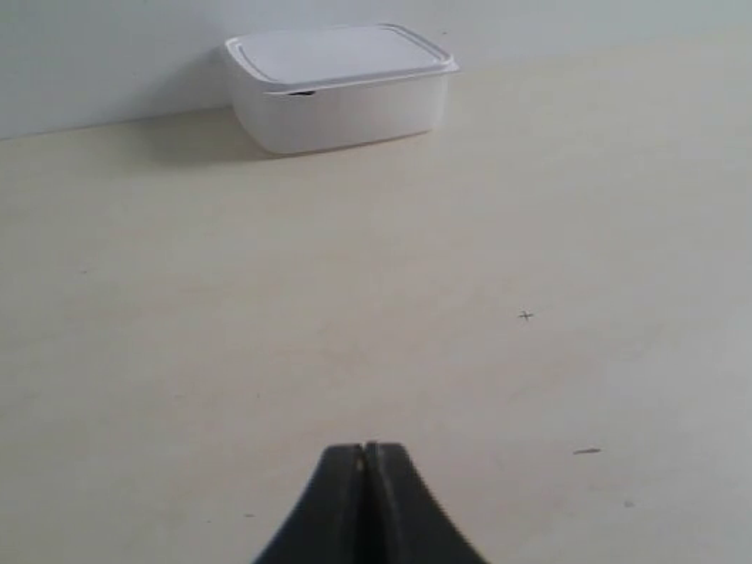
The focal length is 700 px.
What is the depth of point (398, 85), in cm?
59.4
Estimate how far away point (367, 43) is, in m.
0.642
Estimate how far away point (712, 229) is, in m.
0.520
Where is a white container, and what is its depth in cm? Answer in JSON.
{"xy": [323, 88], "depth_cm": 56.4}
